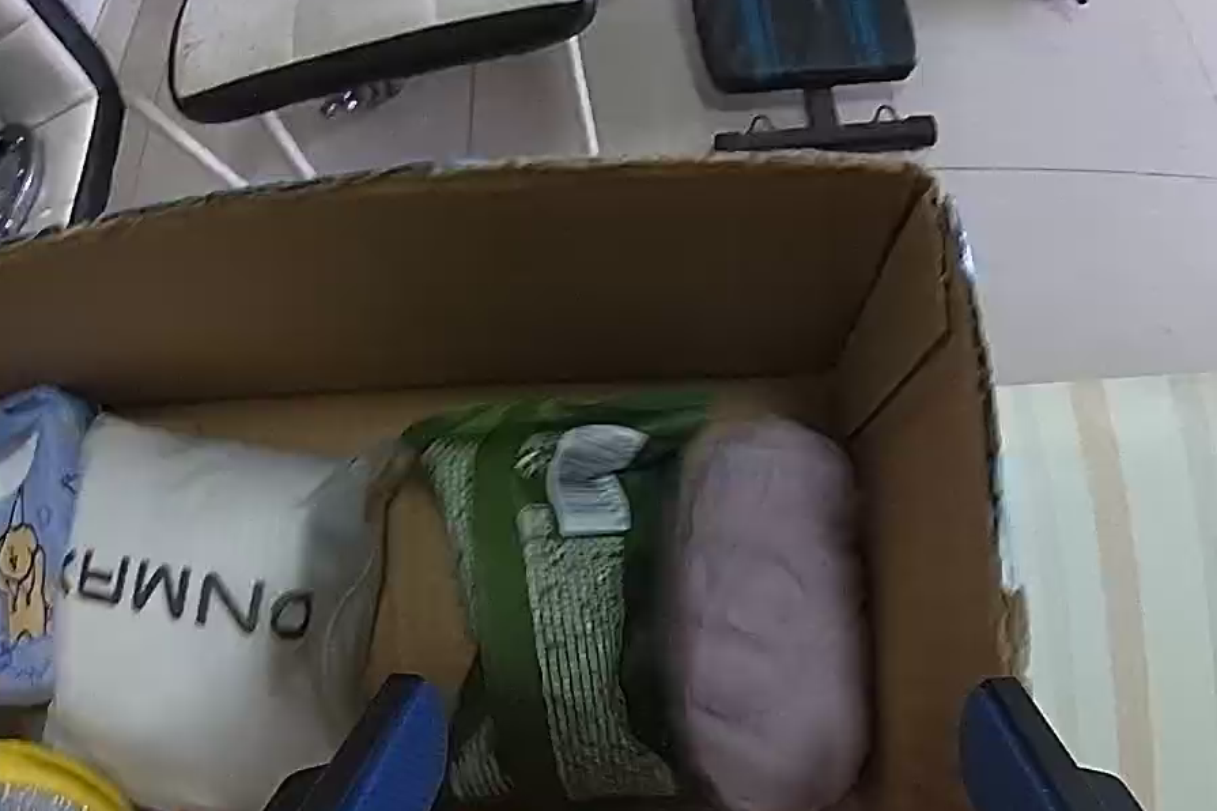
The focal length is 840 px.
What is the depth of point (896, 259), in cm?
16.2
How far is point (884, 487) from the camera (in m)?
0.178
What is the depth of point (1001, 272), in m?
1.010
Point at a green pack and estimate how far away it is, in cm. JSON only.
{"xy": [571, 606], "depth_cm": 17.9}
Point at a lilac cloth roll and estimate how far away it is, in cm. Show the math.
Pixel: (775, 633)
Edges: (665, 647), (863, 634)
Span in the image = sqrt((863 - 665)^2 + (647 - 634)^2) = 198 px
Real span ≈ 4.5 cm
Depth = focal length * real span / span in the image = 840 * 4.5 / 198 = 19.1 cm
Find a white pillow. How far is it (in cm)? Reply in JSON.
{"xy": [197, 619], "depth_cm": 17.0}
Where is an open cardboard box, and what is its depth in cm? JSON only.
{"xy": [925, 497], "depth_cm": 15.3}
